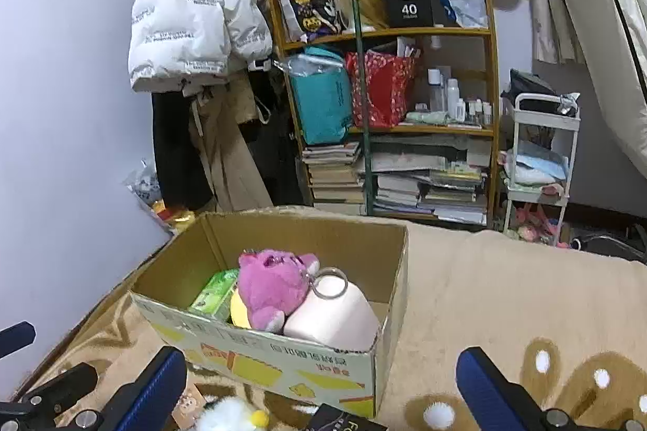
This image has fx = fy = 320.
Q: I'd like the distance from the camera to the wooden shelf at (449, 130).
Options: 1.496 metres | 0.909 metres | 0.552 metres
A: 0.909 metres
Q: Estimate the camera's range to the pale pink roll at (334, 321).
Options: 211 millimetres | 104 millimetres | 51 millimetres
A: 211 millimetres
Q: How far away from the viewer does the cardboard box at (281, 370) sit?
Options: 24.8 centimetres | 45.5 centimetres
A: 24.8 centimetres
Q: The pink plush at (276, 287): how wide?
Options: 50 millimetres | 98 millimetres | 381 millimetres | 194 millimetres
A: 50 millimetres
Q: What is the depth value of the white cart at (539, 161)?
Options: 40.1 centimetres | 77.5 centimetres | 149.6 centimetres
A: 77.5 centimetres
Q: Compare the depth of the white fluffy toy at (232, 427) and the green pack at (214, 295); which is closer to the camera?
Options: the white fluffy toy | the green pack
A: the white fluffy toy
